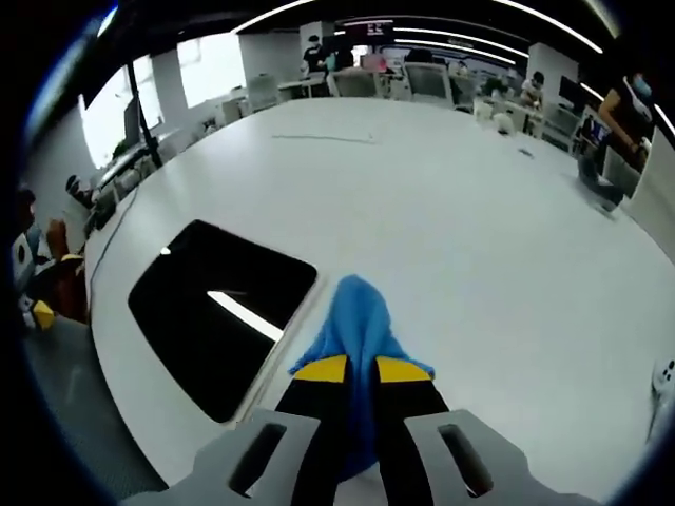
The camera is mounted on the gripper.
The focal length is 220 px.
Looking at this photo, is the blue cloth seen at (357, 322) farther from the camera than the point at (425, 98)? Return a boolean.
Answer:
False
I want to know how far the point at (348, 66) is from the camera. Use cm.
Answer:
About 142.6 cm
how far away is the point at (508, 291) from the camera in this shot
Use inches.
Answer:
About 6.5 in
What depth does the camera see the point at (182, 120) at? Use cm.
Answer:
About 289.7 cm
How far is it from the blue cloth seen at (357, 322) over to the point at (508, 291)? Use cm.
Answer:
About 14.9 cm
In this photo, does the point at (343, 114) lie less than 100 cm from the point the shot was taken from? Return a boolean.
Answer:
True
